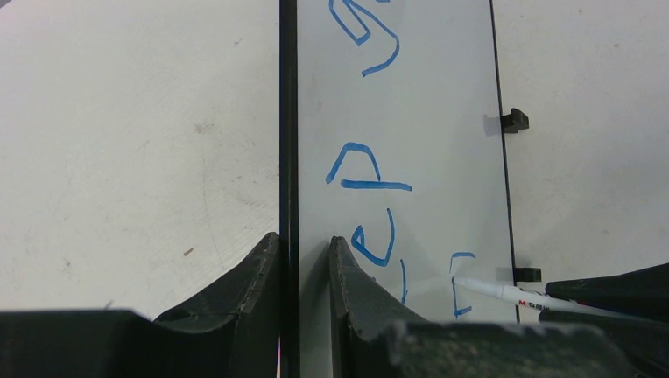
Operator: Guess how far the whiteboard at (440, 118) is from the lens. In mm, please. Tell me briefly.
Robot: Around 261 millimeters.
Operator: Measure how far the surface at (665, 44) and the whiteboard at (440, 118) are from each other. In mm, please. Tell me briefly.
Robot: Somewhere around 339 millimeters.
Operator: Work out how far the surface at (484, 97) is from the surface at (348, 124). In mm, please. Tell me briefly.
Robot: Roughly 235 millimeters.
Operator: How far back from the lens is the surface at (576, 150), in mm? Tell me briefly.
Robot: Maybe 398 millimeters.
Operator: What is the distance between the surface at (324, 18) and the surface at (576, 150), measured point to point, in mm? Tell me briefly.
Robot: roughly 344 millimeters
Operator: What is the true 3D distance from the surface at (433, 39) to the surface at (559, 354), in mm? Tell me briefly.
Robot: About 269 millimeters.
